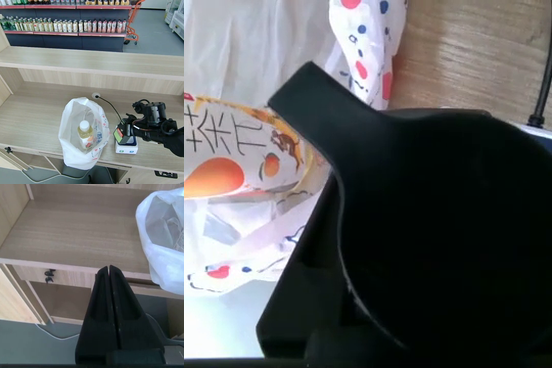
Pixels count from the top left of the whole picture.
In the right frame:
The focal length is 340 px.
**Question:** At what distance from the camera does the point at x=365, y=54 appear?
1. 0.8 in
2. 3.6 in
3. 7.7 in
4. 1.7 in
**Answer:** 3

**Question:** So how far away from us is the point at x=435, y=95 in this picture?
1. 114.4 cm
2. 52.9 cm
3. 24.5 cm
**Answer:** 3

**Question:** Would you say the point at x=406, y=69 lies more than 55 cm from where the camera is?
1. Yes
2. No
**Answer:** 2

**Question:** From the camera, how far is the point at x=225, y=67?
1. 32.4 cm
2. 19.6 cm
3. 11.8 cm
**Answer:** 1

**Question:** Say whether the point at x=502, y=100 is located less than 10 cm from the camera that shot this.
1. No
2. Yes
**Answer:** 1

